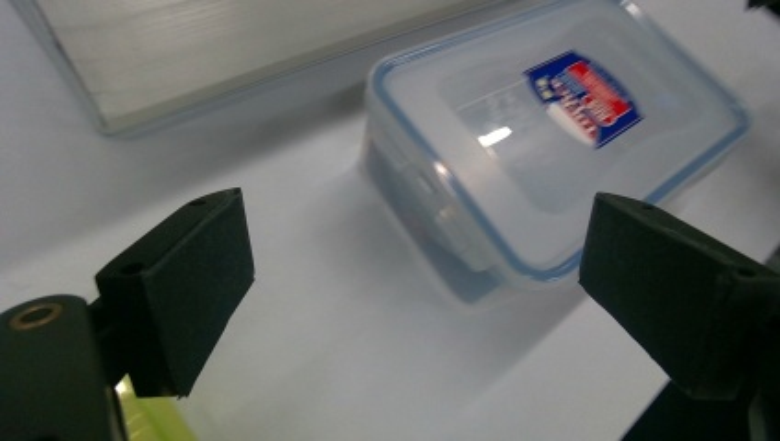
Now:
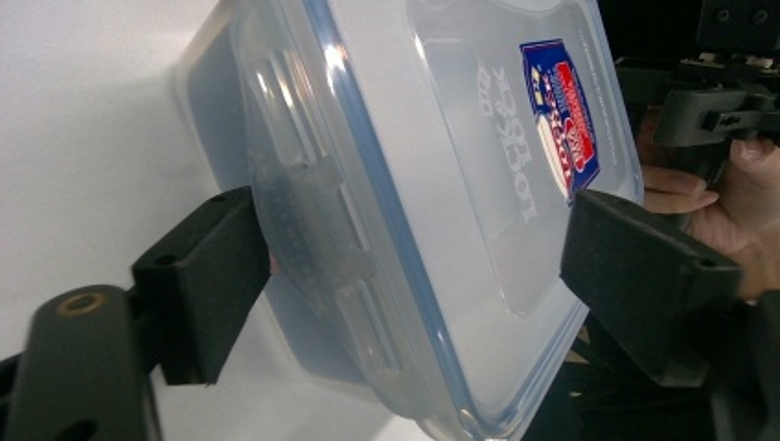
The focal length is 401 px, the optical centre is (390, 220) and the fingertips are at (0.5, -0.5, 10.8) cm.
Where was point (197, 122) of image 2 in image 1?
[372, 178]
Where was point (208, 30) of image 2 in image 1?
[365, 140]
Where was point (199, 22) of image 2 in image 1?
[363, 137]
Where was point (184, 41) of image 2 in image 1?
[358, 148]
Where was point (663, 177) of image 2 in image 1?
out of view
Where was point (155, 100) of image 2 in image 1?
[352, 177]
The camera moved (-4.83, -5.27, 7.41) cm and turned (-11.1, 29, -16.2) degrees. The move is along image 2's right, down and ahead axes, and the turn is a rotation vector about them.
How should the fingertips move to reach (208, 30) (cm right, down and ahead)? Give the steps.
Match in image 1: (365, 140)
Lens distortion: small, but there's too little parallax to triangulate reliably
Depth by eye ≈ 12.2 cm
Right of the camera = (x − centre x) × depth / focal length = (208 − 390) × 12.2 / 401 = -5.5 cm
Down from the camera = (y − centre y) × depth / focal length = (30 − 220) × 12.2 / 401 = -5.8 cm
From the fingertips = (right, down, depth) − fingertips = (-5.5, -5.8, 12.2) − (0.5, -0.5, 10.8) = (-6.0, -5.3, 1.4) cm
Is that point where the fingertips would close? no
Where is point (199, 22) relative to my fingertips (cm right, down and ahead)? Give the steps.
Match in image 1: (363, 137)
Lens distortion: small
Without the rotation = (363, 137) rotated by (11.1, -29, 16.2) degrees = (169, -11)
Parallax in y = -11 − 22 = -33 px
Pixels from centre = -11 − 220 = -231 px
Depth = (focal length × move down − pixels from centre × move ahead) / parallax = (401 × (-5.27) − (-231) × 7.41) / (-33) = (-2113.27 − (-1711.71)) / (-33) = -401.56 / (-33) = 12.2 cm
Right of the camera = (x − centre x) × depth / focal length = (199 − 390) × 12.2 / 401 = -5.8 cm
Down from the camera = (y − centre y) × depth / focal length = (22 − 220) × 12.2 / 401 = -6.0 cm
From the fingertips = (right, down, depth) − fingertips = (-5.8, -6.0, 12.2) − (0.5, -0.5, 10.8) = (-6.3, -5.5, 1.4) cm
Is that point where the fingertips would close? no
